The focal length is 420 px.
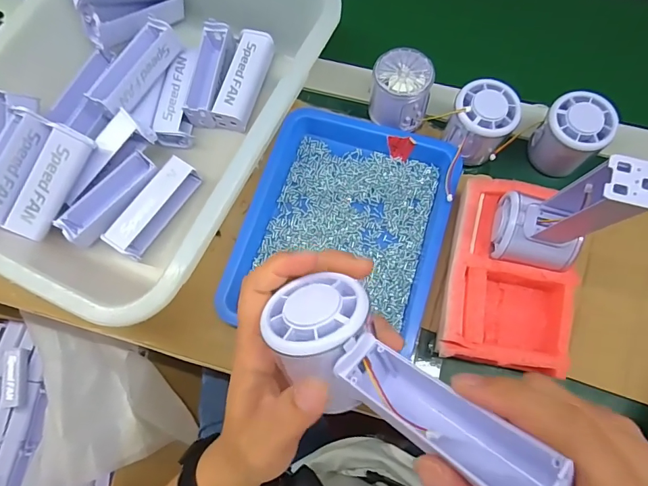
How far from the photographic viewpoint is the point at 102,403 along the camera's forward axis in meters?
0.648

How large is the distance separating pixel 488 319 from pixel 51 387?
0.641 meters

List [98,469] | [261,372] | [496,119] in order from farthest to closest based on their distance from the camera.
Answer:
1. [98,469]
2. [496,119]
3. [261,372]

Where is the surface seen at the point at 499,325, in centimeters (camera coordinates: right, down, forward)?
(14.8, 7.0, 34.1)

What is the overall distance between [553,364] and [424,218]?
0.162 meters

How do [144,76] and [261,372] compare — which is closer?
[261,372]

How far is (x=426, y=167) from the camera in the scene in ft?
1.316

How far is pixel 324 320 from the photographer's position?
20.5cm

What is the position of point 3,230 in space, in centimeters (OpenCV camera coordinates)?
(-27.7, -1.0, 37.1)

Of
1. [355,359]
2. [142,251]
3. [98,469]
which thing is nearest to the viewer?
[355,359]

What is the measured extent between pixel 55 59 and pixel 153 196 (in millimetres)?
169

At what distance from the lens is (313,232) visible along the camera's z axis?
390 mm

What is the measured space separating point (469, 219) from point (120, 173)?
12.64 inches

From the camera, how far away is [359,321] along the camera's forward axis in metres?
0.202

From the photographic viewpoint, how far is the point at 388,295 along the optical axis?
0.368 meters

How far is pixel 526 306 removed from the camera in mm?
342

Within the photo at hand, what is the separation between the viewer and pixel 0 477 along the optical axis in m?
0.723

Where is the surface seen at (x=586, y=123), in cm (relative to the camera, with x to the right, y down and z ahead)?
(22.3, -10.1, 35.0)

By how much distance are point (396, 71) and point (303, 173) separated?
0.414ft

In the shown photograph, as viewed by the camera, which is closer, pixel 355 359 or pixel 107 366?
pixel 355 359

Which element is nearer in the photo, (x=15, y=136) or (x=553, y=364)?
(x=553, y=364)

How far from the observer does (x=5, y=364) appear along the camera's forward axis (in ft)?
2.481

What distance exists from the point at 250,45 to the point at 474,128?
238 millimetres
